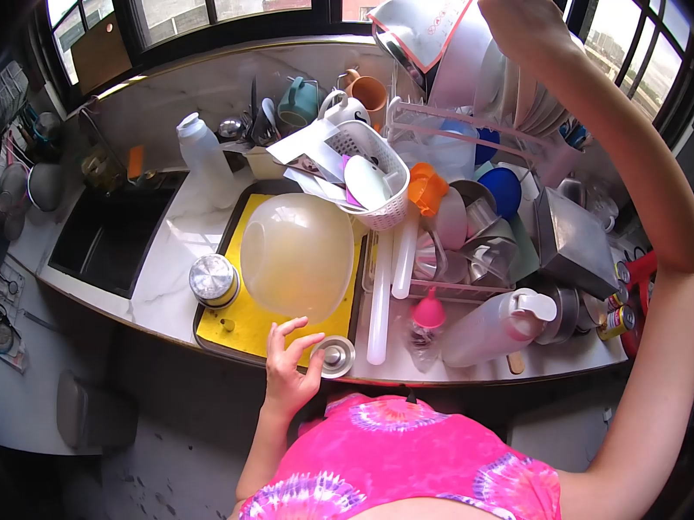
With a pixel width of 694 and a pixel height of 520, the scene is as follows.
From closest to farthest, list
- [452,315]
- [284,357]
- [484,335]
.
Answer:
[284,357], [484,335], [452,315]

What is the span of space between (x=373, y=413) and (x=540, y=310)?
25.8 centimetres

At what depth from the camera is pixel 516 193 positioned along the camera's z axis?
45.6cm

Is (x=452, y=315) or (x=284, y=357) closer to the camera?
(x=284, y=357)

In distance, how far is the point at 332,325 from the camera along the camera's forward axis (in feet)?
1.683

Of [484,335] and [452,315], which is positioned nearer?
[484,335]

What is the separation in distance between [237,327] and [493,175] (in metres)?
0.652

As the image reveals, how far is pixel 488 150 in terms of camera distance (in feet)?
1.766

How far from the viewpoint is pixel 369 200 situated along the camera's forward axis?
385 millimetres

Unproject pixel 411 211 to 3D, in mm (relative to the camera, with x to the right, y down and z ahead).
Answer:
(113, -86, 457)

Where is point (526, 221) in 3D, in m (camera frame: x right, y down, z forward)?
(0.384, -0.084, 0.474)

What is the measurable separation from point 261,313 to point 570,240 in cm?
62.4

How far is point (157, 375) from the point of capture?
927 millimetres

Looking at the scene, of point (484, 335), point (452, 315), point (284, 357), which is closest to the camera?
point (284, 357)

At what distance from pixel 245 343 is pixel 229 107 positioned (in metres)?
0.604

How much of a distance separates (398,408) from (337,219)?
0.298 m

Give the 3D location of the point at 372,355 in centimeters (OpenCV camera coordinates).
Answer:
(3.5, 13.5, 35.7)

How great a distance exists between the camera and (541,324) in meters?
0.259

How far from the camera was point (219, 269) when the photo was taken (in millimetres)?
506

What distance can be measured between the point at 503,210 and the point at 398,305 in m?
0.297

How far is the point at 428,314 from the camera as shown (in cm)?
46.0

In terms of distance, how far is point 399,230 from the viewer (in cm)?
47.0
